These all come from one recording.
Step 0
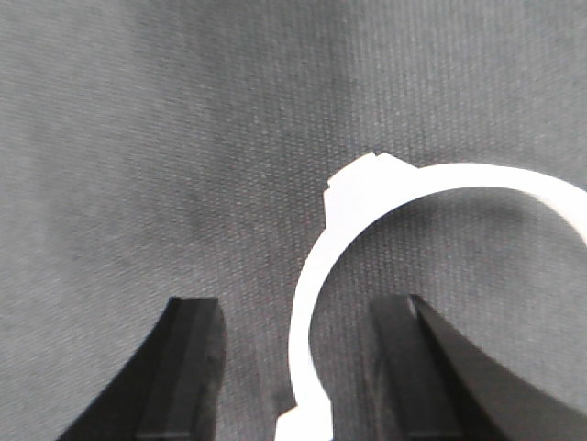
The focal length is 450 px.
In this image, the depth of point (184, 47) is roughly 14.3 centimetres.
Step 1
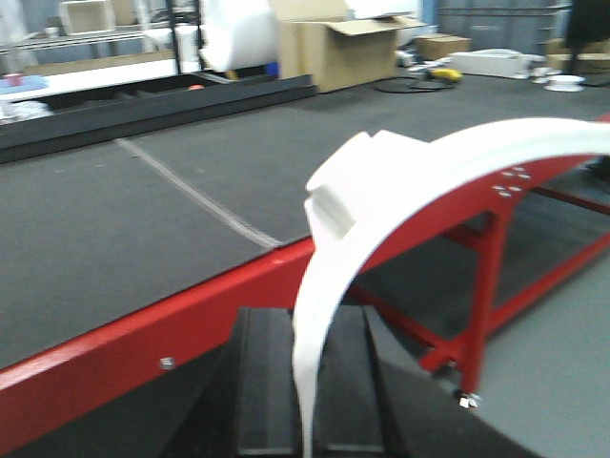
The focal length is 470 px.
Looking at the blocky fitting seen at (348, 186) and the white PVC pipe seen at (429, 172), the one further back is the blocky fitting.
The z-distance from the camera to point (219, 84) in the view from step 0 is 14.4 centimetres.
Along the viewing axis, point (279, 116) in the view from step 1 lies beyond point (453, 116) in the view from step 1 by 23.0 centimetres.
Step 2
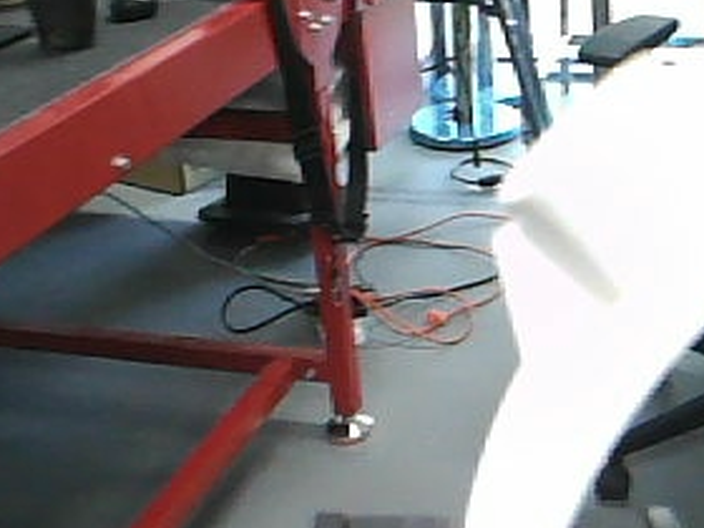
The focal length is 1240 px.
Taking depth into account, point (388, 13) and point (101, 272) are 93.9 centimetres apart.
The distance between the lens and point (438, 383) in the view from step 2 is 210.5 centimetres.
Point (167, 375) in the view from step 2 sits 222.7 centimetres from the camera.
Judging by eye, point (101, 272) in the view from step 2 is 261.3 centimetres from the camera.
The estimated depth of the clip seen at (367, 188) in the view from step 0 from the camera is 14.1 centimetres.
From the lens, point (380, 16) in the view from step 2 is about 195.8 centimetres away.
